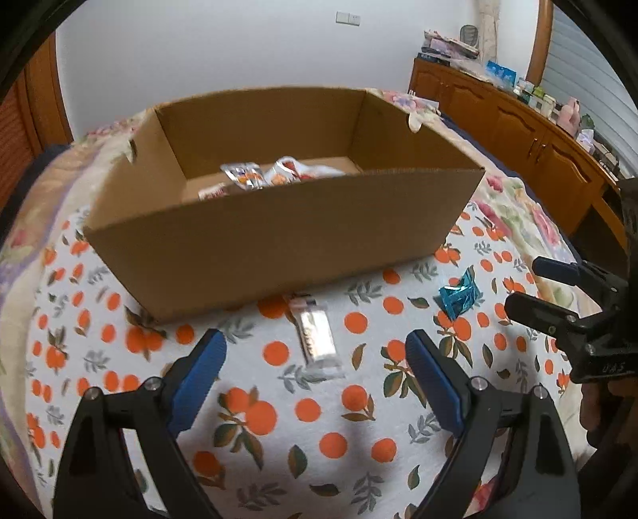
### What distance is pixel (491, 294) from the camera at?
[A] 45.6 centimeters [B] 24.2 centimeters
[B] 24.2 centimeters

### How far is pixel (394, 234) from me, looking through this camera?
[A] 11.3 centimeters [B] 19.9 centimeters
[B] 19.9 centimeters

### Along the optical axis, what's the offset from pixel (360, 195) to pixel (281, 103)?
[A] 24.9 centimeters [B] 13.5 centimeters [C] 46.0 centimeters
[B] 13.5 centimeters

